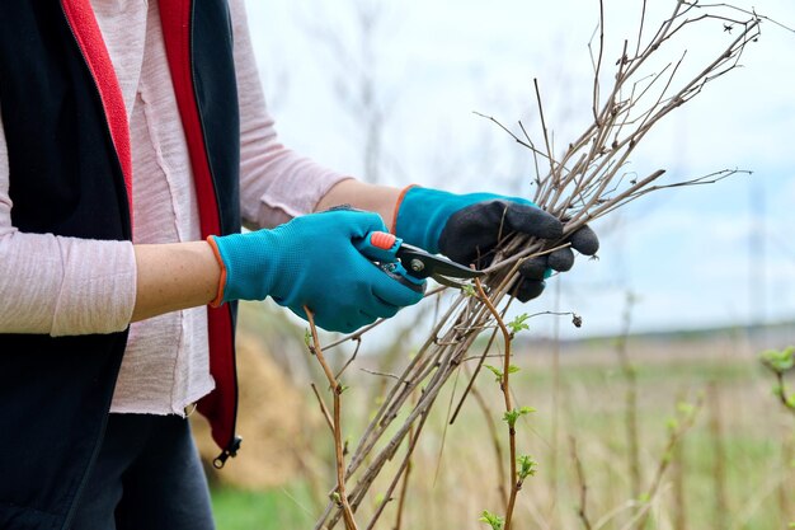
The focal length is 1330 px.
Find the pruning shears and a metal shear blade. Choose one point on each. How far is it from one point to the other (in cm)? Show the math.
Pruning shears: pixel (412, 262), depth ~ 105.5 cm
Metal shear blade: pixel (433, 266), depth ~ 104.9 cm
Offset in the image plane ~ 1.7 cm
Depth offset = 105.5 - 104.9 = 0.6 cm
Distance = sqrt(offset in the image plane**2 + depth offset**2) = sqrt(1.7**2 + 0.6**2) = 1.8 cm
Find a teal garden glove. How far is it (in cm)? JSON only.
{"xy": [314, 271], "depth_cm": 102.2}
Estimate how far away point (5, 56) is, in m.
0.931
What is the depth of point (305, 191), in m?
1.208
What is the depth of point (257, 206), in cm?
122.7
